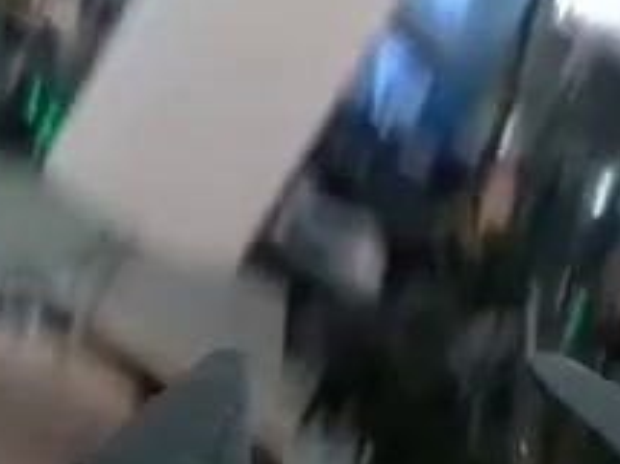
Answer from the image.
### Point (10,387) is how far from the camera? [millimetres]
About 530 millimeters.

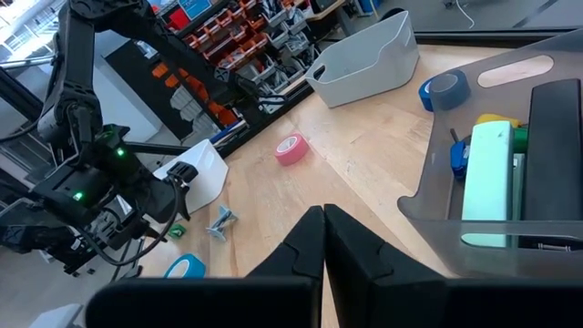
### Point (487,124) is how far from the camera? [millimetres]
About 247 millimeters.

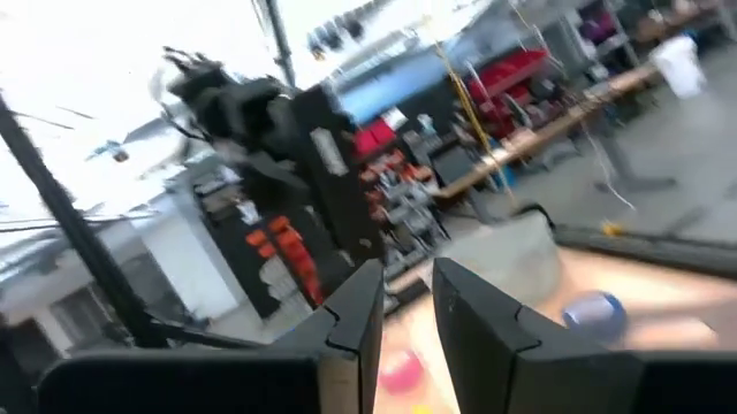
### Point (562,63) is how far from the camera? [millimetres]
About 4680 millimeters.

